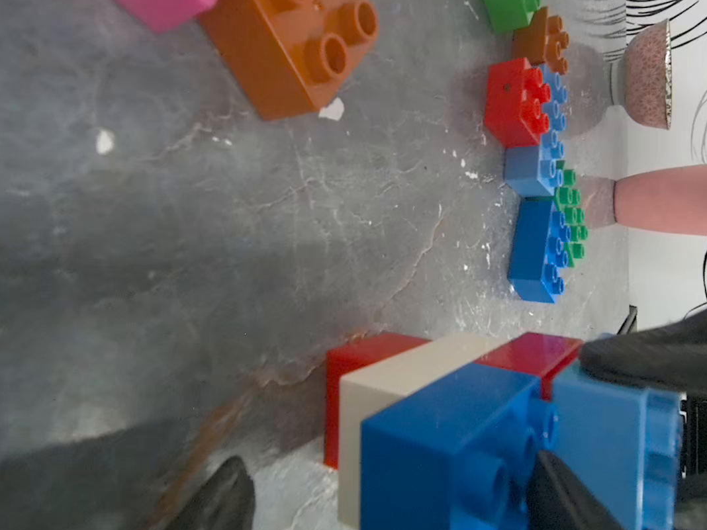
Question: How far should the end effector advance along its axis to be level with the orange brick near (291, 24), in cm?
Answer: Close to 3.8 centimeters.

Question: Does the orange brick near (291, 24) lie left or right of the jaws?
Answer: Left.

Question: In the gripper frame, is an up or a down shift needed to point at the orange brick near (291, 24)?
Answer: It's up in the gripper's frame.

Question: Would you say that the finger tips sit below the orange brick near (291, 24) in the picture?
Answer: Yes.

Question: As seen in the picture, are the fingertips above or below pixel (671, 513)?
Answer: In the picture, the fingertips are above pixel (671, 513).

